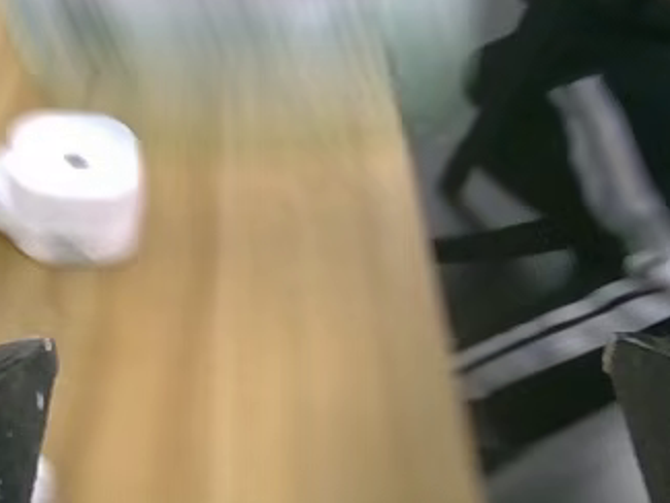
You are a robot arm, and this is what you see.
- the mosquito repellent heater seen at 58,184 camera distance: 33.9 centimetres
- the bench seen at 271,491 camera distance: 29.3 centimetres
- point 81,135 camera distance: 36.1 centimetres
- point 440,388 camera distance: 34.0 centimetres
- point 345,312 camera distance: 36.1 centimetres
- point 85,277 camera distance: 35.0 centimetres
